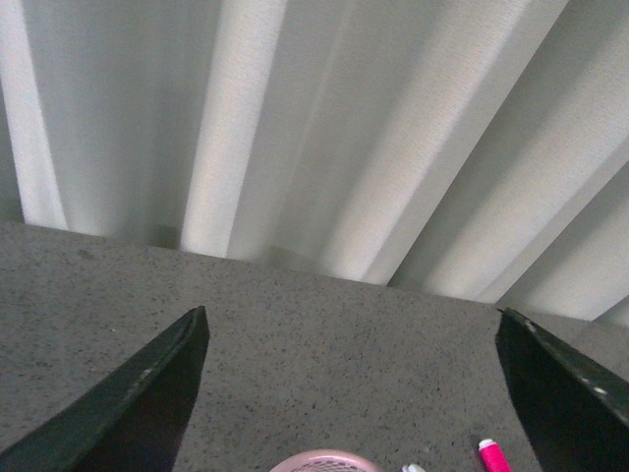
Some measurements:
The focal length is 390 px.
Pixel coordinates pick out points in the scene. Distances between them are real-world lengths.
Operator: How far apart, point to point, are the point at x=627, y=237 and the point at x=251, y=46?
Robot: 47.6 cm.
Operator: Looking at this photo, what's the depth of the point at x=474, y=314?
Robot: 47.6 cm.
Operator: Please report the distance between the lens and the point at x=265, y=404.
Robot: 29.6 cm.
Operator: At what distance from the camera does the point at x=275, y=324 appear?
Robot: 35.9 cm.
